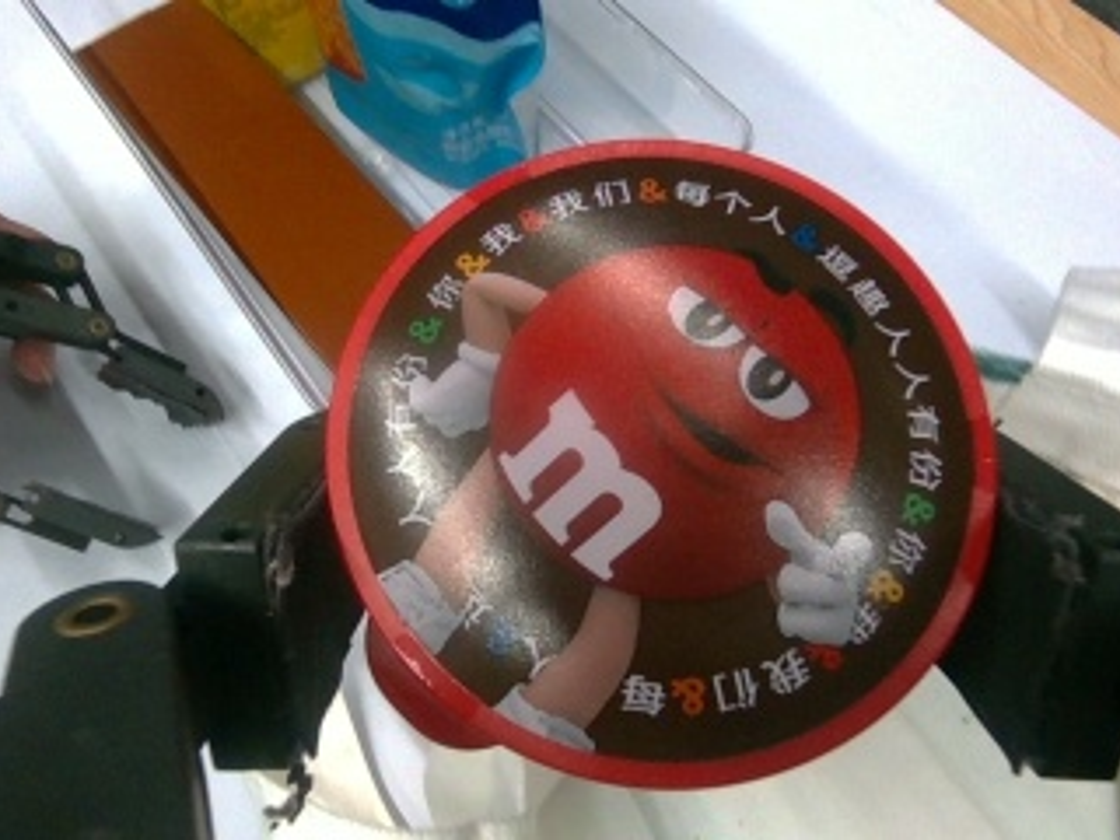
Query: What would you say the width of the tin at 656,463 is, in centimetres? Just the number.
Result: 6.6
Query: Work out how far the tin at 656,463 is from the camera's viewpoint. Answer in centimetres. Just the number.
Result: 7.8
